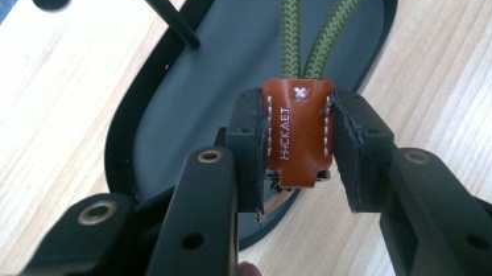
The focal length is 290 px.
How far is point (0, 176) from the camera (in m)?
0.247
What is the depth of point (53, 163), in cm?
24.7
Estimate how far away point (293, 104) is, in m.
0.094
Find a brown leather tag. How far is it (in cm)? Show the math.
Pixel: (296, 98)
Opposite edges: (298, 79), (298, 186)
Span in the image = 186 − 79 = 107 px
Physical span ≈ 3.6 cm
Distance from the camera = focal length × physical span / span in the image = 290 × 3.6 / 107 = 9.8 cm
